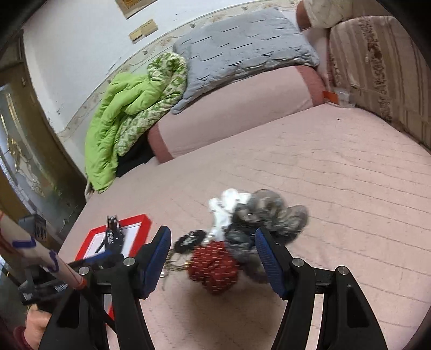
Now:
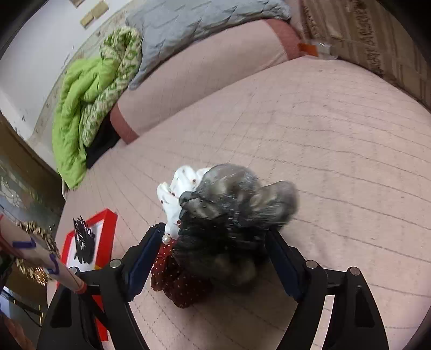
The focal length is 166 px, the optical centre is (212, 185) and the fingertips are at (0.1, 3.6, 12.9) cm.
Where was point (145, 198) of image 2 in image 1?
[183, 211]
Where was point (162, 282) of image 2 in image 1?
[201, 272]
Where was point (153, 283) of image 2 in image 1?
[192, 273]
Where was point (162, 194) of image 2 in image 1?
[214, 205]
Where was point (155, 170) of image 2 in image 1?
[192, 190]
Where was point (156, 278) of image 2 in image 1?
[197, 268]
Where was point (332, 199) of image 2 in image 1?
[333, 222]
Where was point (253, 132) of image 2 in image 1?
[279, 171]
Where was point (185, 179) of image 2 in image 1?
[232, 197]
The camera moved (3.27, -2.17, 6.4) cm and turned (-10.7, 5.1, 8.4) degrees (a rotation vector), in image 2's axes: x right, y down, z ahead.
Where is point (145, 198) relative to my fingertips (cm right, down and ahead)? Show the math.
In image 1: (183, 211)
Lens distortion: too large to triangulate
Depth by eye ≈ 29.4 cm
Right of the camera ≈ -12.7 cm
Down from the camera ≈ 2.3 cm
From the fingertips = (right, down, depth) − fingertips = (-12.7, 2.3, 29.4) − (0.1, 3.6, 12.9) = (-12.8, -1.3, 16.5) cm
If I closed now, would that point be between the fingertips? no
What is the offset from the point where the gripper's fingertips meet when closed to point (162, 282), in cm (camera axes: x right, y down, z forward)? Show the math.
In image 1: (201, 272)
Lens distortion: too large to triangulate
Depth by eye ≈ 14.2 cm
Right of the camera ≈ -5.2 cm
Down from the camera ≈ 9.8 cm
From the fingertips = (right, down, depth) − fingertips = (-5.2, 9.8, 14.2) − (0.1, 3.6, 12.9) = (-5.3, 6.2, 1.3) cm
If I closed now, would that point be between the fingertips? no
